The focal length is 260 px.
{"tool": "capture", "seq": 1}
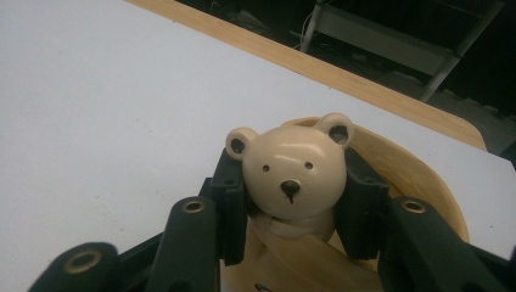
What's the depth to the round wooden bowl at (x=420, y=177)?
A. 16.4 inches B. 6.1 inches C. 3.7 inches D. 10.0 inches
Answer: C
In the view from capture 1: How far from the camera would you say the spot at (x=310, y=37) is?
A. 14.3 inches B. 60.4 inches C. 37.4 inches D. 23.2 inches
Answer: B
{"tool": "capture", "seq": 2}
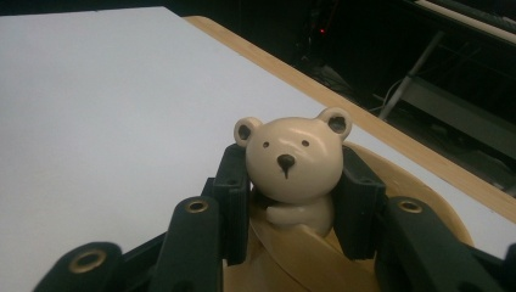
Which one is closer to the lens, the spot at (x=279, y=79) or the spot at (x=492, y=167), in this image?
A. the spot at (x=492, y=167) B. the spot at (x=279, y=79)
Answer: B
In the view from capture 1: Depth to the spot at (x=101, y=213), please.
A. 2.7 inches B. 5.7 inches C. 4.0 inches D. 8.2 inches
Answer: B
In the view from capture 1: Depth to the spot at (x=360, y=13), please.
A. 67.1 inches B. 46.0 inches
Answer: A
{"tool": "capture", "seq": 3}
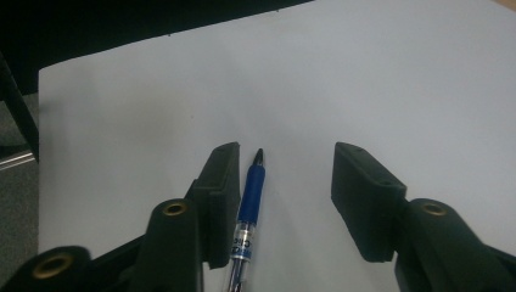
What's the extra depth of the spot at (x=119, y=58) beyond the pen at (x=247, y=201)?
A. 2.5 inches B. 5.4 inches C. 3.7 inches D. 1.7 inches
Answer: C
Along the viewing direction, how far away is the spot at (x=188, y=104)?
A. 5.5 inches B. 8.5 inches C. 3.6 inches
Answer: B
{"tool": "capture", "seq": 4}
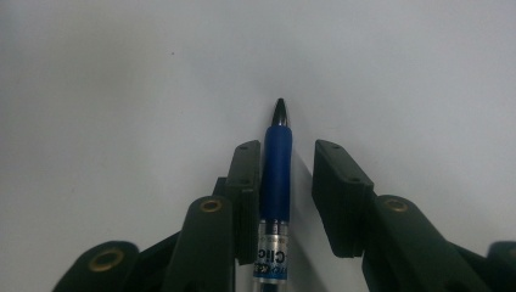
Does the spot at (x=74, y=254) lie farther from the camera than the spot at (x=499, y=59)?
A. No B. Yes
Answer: A
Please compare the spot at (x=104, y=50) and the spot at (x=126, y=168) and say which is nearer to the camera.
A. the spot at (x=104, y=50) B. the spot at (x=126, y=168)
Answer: B
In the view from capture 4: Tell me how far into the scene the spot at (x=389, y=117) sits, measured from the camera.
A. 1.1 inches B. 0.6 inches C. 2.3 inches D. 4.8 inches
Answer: D
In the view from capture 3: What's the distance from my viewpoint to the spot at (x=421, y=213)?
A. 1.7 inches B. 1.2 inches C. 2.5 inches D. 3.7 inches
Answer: C
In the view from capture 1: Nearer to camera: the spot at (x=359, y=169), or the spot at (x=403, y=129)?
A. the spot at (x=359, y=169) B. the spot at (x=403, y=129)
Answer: A
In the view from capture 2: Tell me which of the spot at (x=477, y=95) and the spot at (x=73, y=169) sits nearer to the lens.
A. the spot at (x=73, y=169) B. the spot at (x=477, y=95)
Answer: A
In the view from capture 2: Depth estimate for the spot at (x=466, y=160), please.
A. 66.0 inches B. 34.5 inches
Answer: A
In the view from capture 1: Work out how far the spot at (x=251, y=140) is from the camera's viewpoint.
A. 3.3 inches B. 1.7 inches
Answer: A
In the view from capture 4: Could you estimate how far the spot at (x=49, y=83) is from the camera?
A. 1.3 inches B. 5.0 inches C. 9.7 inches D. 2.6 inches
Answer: B
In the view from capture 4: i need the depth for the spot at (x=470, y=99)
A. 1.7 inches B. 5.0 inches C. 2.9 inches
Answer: B
